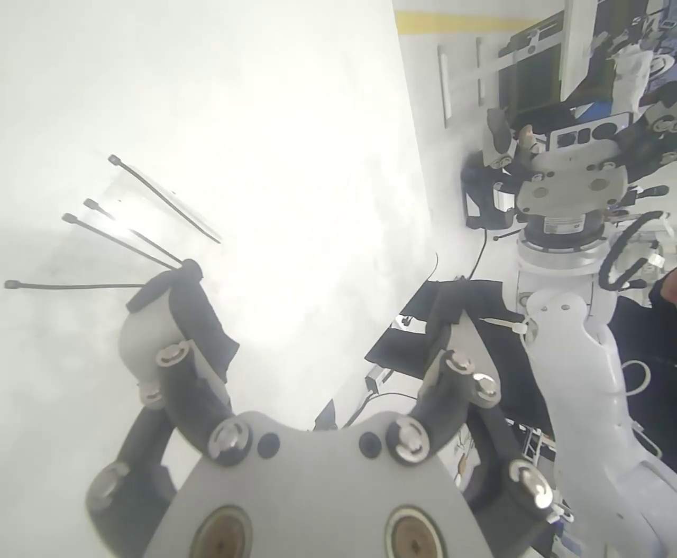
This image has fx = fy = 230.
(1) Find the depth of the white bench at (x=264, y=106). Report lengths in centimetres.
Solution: 24.6 cm
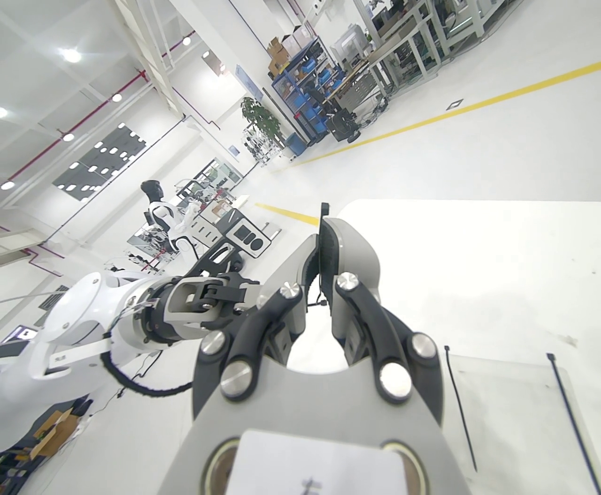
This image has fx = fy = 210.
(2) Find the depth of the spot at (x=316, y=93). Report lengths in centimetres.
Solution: 409.3 cm
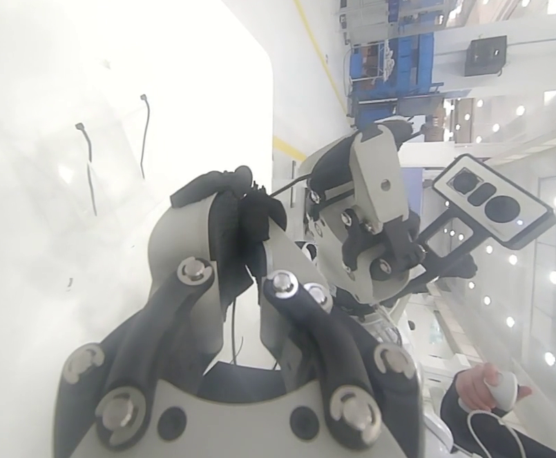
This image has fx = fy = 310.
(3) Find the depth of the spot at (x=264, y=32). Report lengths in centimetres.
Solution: 231.1 cm
